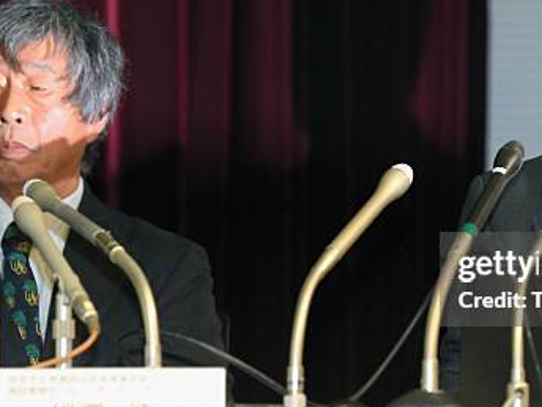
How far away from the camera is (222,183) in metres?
7.69

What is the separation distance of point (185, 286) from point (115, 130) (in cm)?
154

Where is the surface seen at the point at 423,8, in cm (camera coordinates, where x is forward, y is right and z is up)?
(784, 38, 49)

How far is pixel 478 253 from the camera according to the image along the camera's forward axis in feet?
18.5

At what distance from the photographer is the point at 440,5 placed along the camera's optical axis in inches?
309

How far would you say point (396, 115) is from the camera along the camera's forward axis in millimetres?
7840

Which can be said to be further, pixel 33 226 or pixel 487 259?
pixel 487 259

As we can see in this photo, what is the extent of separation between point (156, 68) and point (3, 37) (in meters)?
1.21

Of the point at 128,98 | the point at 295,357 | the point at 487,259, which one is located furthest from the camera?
the point at 128,98

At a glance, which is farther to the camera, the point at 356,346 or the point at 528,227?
the point at 356,346

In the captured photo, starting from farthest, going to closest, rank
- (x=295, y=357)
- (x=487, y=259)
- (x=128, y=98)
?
1. (x=128, y=98)
2. (x=487, y=259)
3. (x=295, y=357)

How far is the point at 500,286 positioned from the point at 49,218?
108 centimetres

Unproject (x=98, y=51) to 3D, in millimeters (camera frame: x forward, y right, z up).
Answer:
(6646, -367, 323)

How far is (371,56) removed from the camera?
25.7 ft

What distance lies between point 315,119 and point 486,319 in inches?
124

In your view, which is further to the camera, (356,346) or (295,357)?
(356,346)

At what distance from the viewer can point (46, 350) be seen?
19.1 feet

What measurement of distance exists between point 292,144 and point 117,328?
1963mm

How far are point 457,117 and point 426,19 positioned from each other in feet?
0.85

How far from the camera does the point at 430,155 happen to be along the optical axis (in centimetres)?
784

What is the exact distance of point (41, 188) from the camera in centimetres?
461

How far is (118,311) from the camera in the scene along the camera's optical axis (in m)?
5.93

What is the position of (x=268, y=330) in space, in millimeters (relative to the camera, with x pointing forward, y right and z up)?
(7787, -6, -316)
